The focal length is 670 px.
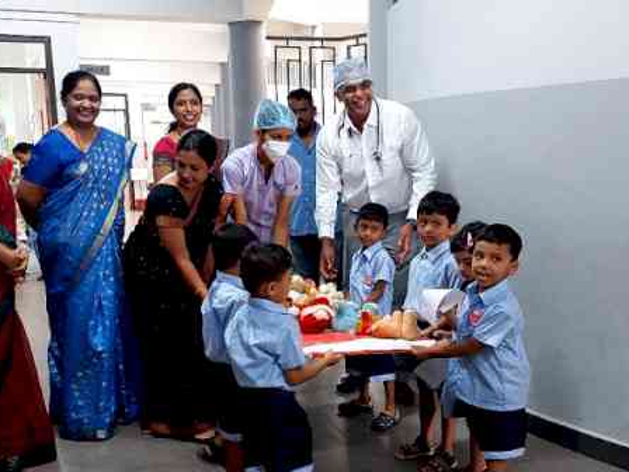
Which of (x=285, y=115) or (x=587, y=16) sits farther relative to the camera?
(x=285, y=115)

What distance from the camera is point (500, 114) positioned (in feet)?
8.83

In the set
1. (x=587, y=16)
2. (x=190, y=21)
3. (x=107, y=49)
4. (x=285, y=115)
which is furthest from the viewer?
(x=107, y=49)

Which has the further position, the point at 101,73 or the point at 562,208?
the point at 101,73

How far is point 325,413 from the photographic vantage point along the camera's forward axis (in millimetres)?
3016

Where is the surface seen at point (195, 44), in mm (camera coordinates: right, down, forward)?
(-1842, -2984, 10460)

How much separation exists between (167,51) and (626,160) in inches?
363

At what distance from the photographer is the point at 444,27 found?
2959 millimetres

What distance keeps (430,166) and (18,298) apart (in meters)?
4.26

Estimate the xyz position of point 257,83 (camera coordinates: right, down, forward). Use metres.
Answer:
(-0.63, -1.69, 7.42)

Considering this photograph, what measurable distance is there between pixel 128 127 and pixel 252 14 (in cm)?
575

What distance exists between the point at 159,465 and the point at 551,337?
62.4 inches

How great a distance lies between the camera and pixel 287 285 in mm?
1833

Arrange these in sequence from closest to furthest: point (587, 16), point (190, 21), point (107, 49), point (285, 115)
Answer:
1. point (587, 16)
2. point (285, 115)
3. point (190, 21)
4. point (107, 49)

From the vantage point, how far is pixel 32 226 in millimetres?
2692

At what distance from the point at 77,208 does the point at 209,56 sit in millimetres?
8426

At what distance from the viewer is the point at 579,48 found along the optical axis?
2.33m

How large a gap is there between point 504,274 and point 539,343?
77 cm

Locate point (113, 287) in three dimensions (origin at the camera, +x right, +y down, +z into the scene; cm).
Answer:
(-81, 21, 273)

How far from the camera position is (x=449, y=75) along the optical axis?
9.74 feet

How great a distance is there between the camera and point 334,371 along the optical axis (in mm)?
3614

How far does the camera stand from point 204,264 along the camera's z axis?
263cm

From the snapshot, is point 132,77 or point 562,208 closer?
point 562,208
